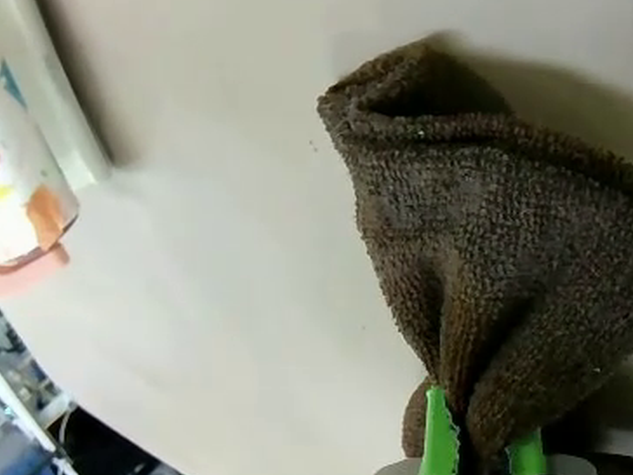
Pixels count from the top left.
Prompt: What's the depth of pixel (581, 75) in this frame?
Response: about 124 mm

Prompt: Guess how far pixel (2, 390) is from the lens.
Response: about 2023 mm

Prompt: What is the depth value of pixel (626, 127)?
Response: about 123 mm

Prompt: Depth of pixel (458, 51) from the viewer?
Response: about 141 mm

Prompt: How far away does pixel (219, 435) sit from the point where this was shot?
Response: about 418 mm

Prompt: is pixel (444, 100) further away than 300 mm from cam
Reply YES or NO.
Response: NO

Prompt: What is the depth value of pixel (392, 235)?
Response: about 134 mm

